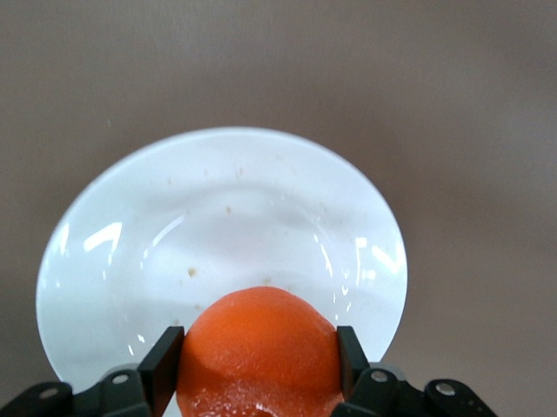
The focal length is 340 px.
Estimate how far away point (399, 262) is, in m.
0.219
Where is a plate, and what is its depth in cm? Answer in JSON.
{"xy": [210, 213], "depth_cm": 21.6}
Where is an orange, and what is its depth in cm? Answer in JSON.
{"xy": [259, 356], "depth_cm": 12.7}
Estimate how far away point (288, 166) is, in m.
0.194
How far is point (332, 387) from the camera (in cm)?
13.1
